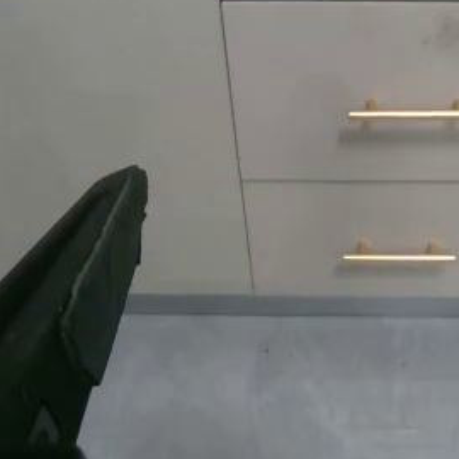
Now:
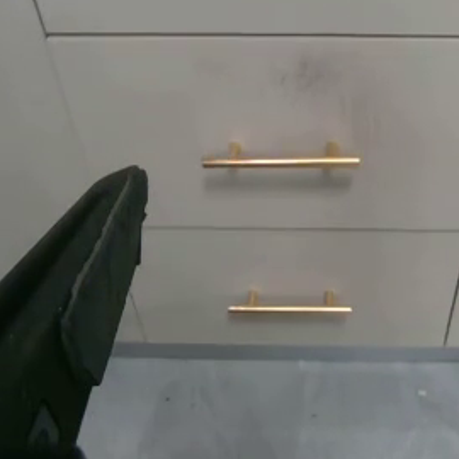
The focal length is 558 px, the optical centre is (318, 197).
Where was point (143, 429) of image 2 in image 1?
[255, 375]
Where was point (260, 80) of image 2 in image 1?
[401, 43]
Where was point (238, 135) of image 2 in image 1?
[371, 94]
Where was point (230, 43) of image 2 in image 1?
[381, 8]
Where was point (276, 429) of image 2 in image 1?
[378, 372]
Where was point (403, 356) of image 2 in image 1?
out of view
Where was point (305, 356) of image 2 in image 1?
[395, 310]
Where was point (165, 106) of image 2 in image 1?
[312, 67]
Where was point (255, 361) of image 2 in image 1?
[350, 315]
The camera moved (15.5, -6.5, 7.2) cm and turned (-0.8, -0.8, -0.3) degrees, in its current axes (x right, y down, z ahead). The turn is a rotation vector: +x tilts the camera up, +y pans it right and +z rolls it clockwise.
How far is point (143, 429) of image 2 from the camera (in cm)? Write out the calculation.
Match in image 1: (255, 375)
Lens distortion: small
Corrected for the turn = (255, 375) rotated by (0.8, 0.8, 0.3) degrees = (262, 366)
Shift in x = 262 − 143 = 119 px
Pixels from centre = 262 − 318 = -56 px
Depth = (focal length × move right − pixels from centre × move ahead) / shift = (558 × 15.5 − (-56) × 7.2) / 119 = (8649 − (-403.2)) / 119 = 9052.2 / 119 = 76.1 cm
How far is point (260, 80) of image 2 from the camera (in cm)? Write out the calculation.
Match in image 1: (401, 43)
Lens distortion: small
Corrected for the turn = (401, 43) rotated by (0.8, 0.8, 0.3) degrees = (410, 35)
Shift in x = 410 − 260 = 150 px
Pixels from centre = 410 − 318 = 92 px
Depth = (focal length × move right − pixels from centre × move ahead) / shift = (558 × 15.5 − 92 × 7.2) / 150 = (8649 − 662.4) / 150 = 7986.6 / 150 = 53.2 cm
